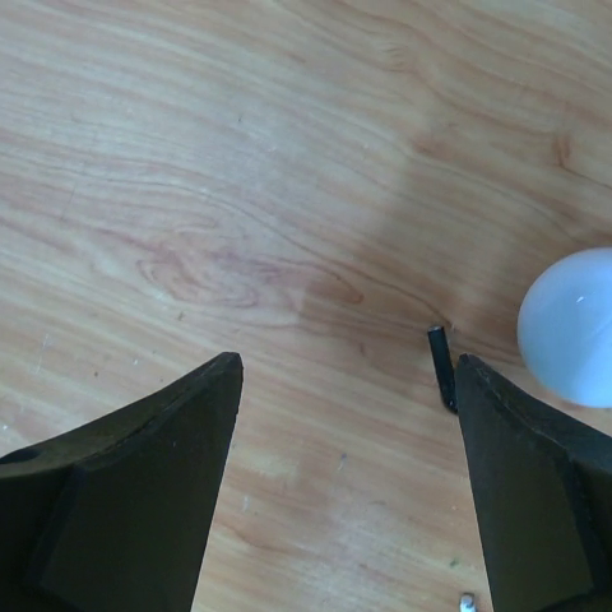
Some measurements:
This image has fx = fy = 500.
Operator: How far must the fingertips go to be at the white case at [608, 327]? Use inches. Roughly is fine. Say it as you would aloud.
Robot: three inches
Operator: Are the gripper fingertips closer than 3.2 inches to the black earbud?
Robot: yes
